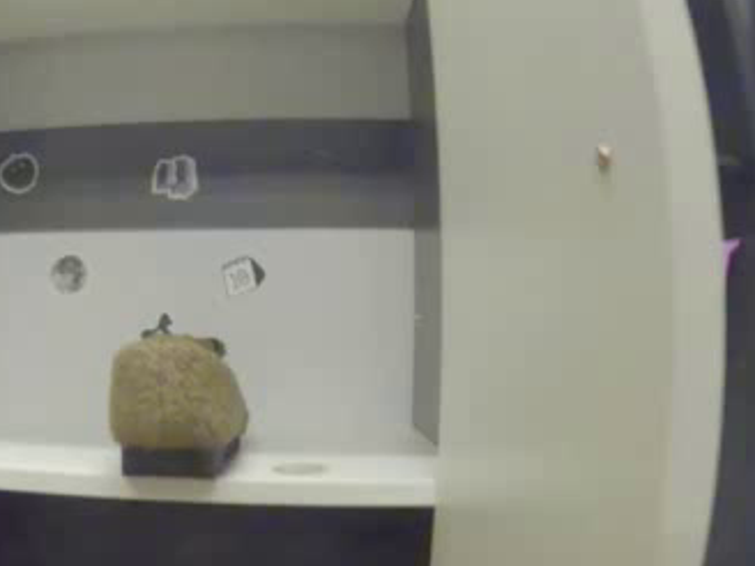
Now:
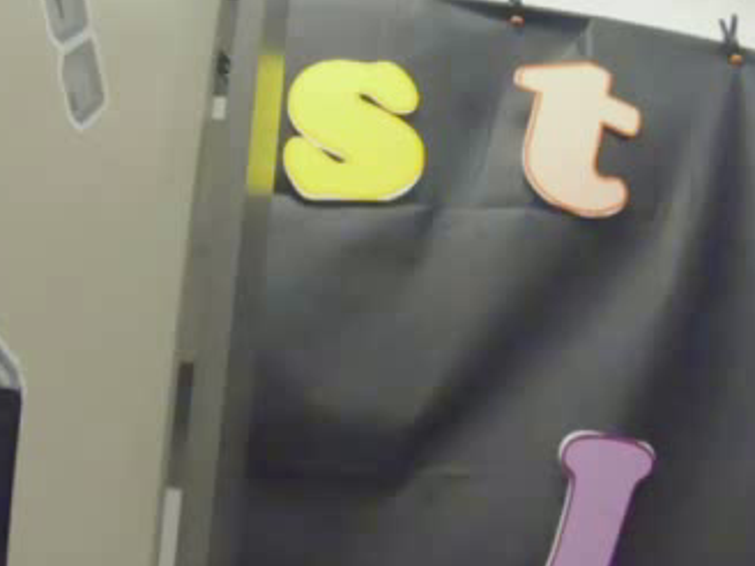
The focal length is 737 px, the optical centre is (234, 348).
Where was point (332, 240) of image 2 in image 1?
hidden
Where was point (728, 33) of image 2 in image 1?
out of view
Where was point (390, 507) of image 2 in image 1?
hidden
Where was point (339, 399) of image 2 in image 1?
hidden
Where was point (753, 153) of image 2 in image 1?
out of view
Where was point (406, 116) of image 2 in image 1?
out of view
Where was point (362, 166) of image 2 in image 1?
out of view
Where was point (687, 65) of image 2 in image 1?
out of view
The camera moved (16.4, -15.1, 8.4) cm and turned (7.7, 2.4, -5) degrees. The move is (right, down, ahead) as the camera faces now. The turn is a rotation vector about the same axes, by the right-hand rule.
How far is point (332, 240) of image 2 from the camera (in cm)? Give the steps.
Match in image 1: hidden, so can't triangulate
Estimated depth: about 85.7 cm
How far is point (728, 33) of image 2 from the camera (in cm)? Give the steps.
Match in image 1: out of view, so can't triangulate
Estimated depth: about 86.7 cm
